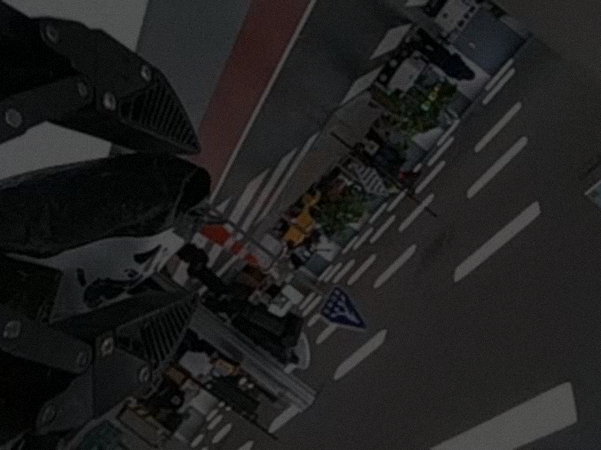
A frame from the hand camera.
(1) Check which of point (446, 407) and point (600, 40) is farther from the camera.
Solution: point (446, 407)
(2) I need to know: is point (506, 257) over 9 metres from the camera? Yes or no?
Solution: no
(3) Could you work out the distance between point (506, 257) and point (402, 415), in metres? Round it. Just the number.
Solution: 1.8
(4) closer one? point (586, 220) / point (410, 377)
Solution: point (586, 220)
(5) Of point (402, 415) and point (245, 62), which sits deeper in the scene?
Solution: point (402, 415)
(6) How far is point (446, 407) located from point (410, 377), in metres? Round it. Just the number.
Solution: 0.9
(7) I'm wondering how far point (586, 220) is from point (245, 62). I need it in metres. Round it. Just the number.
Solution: 2.9
